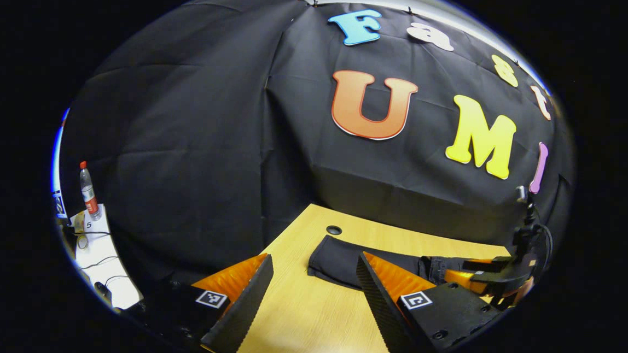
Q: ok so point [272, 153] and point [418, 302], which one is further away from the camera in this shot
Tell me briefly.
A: Comparing how far point [272, 153] and point [418, 302] are from the camera, the farther is point [272, 153].
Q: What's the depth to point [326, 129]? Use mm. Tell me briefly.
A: The camera sees point [326, 129] at a depth of 631 mm.
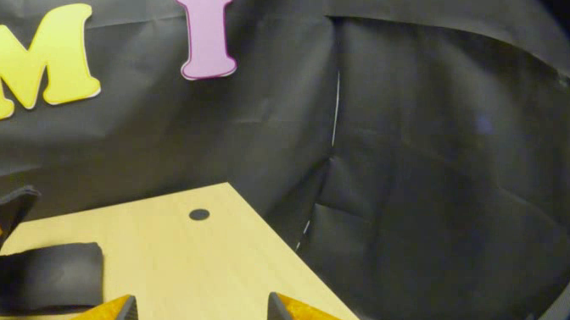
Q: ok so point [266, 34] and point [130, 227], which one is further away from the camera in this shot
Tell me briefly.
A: Comparing how far point [266, 34] and point [130, 227] are from the camera, the farther is point [266, 34].
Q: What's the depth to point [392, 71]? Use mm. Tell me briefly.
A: The camera sees point [392, 71] at a depth of 743 mm.
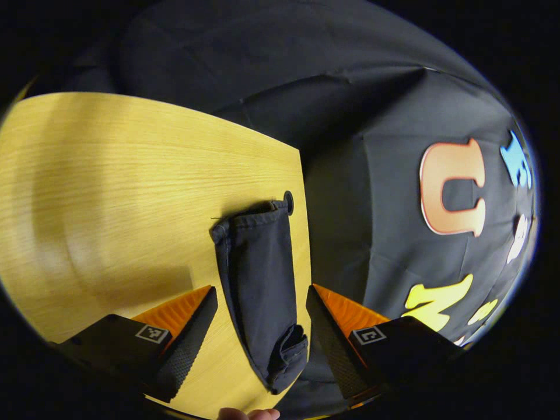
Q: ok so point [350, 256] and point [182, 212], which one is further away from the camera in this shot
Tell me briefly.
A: Comparing how far point [350, 256] and point [182, 212] are from the camera, the farther is point [350, 256].
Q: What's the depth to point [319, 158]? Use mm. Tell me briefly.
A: The camera sees point [319, 158] at a depth of 475 mm.
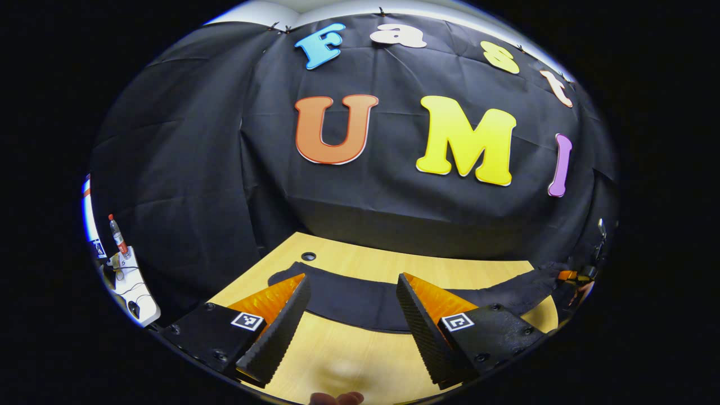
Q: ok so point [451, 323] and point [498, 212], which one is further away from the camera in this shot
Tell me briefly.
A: Comparing how far point [451, 323] and point [498, 212] are from the camera, the farther is point [498, 212].
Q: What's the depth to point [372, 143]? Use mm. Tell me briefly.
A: The camera sees point [372, 143] at a depth of 558 mm.
